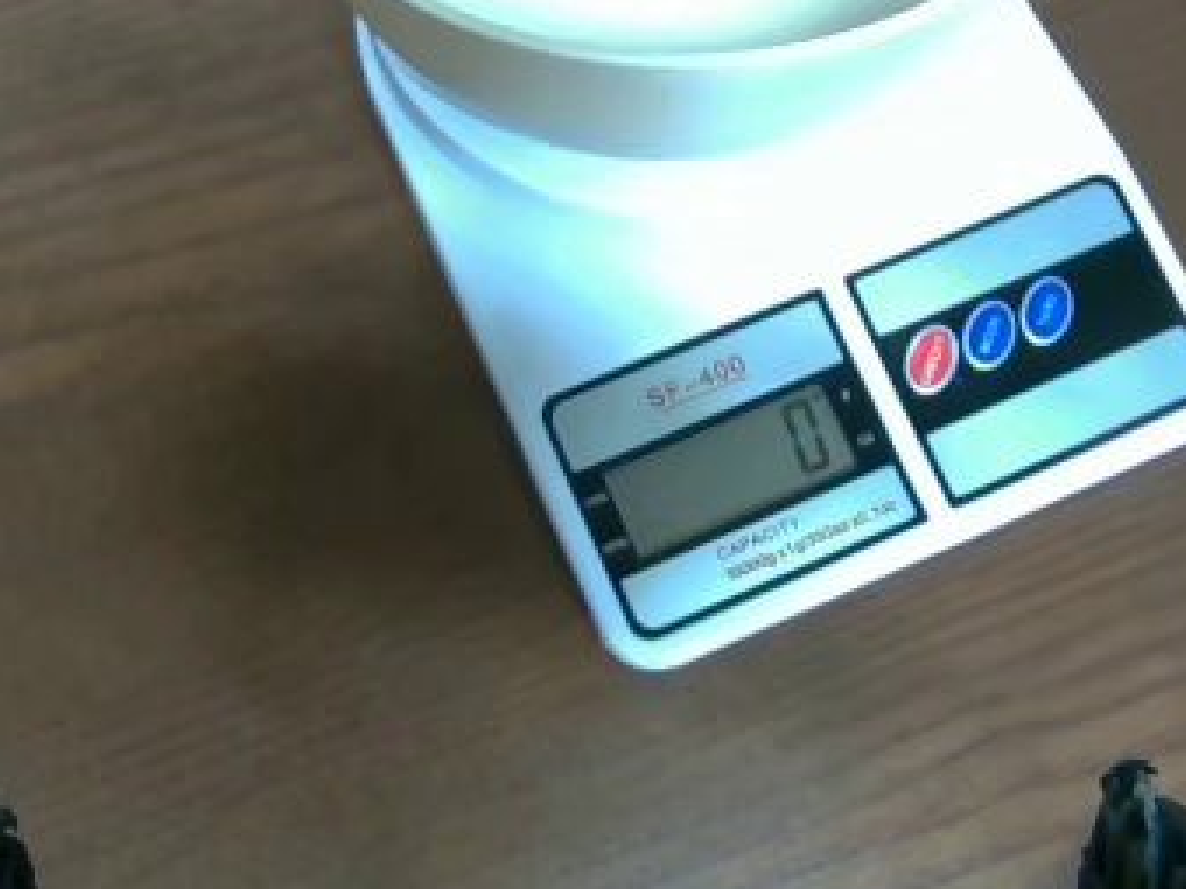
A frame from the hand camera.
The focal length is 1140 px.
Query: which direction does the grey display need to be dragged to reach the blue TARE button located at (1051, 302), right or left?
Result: right
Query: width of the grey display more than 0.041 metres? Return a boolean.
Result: false
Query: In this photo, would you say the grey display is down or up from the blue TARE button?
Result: down
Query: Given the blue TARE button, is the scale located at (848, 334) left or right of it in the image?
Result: left
